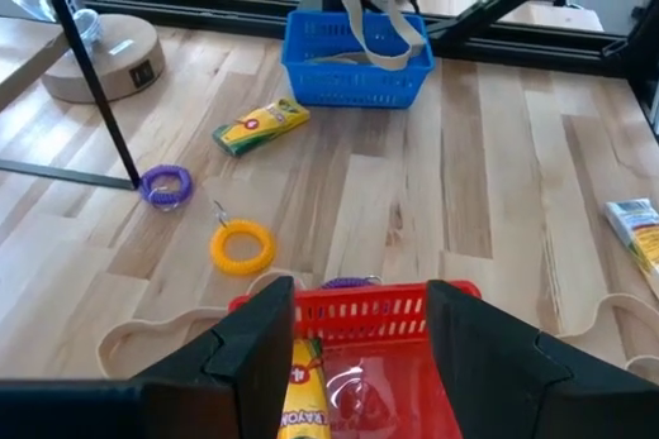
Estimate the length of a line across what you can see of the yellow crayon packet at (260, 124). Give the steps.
Physical span ≈ 3.7 cm
Endpoints: (254, 110), (269, 141)
Apparent span = √((269 − 254)² + (141 − 110)²) = 34 px
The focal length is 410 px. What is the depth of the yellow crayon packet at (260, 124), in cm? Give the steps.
Distance from the camera = focal length × physical span ÷ apparent span = 410 × 3.7 ÷ 34 = 44.6 cm
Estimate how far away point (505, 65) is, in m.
0.516
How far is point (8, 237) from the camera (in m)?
0.339
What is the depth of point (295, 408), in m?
0.226
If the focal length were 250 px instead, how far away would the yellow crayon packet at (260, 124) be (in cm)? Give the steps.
Distance from the camera = focal length × physical span ÷ apparent span = 250 × 3.7 ÷ 34 = 27.2 cm
